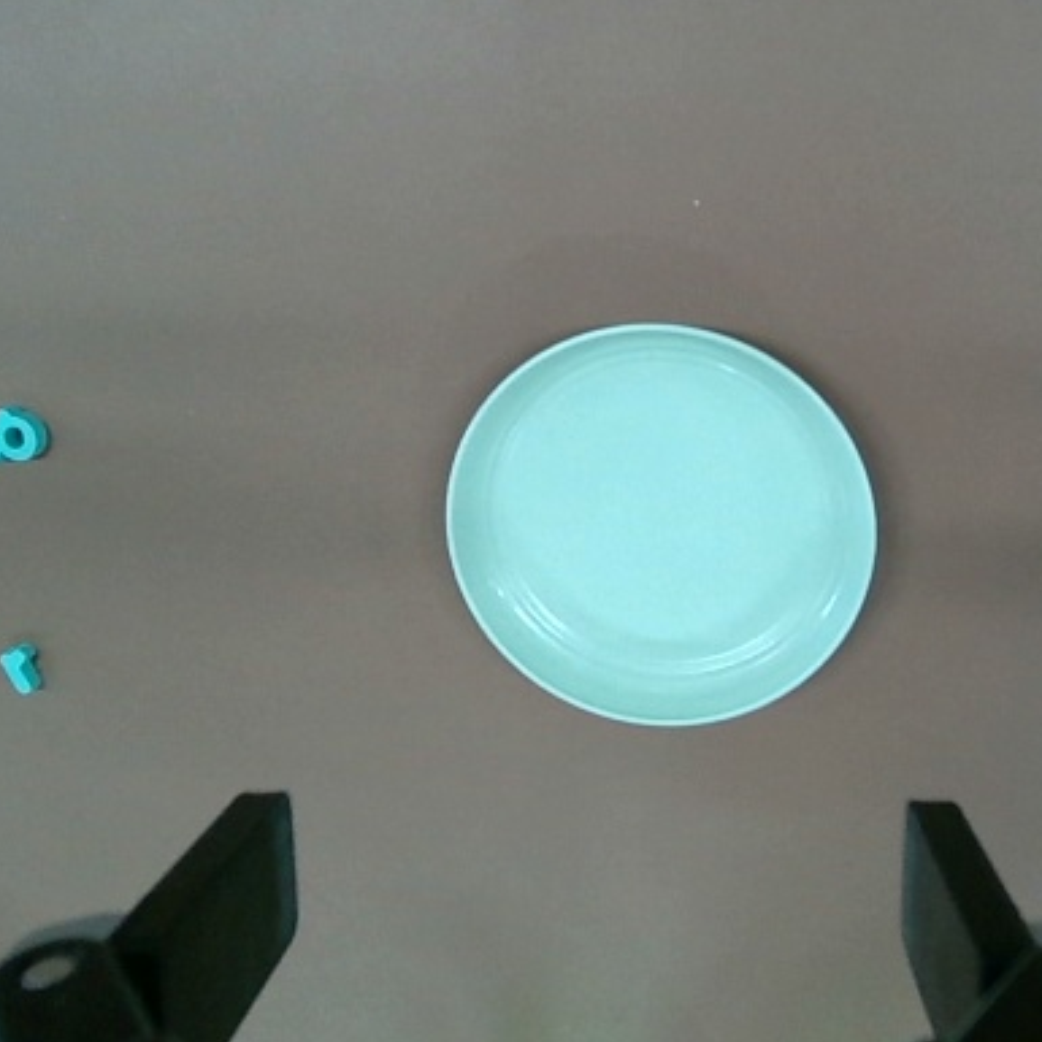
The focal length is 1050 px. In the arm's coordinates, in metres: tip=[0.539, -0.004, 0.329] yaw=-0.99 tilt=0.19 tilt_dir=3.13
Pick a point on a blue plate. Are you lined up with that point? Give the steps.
Blue plate: pixel (661, 507)
Where the gripper would land: (725, 379)
Gap right in the image: about -0.030 m
Gap up in the image: about -0.064 m
Image right, in the arm's axes = (cos(yaw), sin(yaw)) = (cos(-0.99), sin(-0.99)) = (0.549, -0.836)
Image up, in the arm's axes = (-sin(yaw), cos(yaw)) = (0.836, 0.549)
Move = gap right * image right + gap up * image up = -0.030 * (0.549, -0.836) + (-0.064) * (0.836, 0.549) = (-0.070, -0.010) m
Goal = tip + move = (0.539, -0.004) + (-0.070, -0.010) = (0.469, -0.014) m
Length of the move = sqrt((-0.070)^2 + (-0.010)^2) = 0.071 m
Lined up (within 0.02 m)? 0.071 >= 0.02, so no
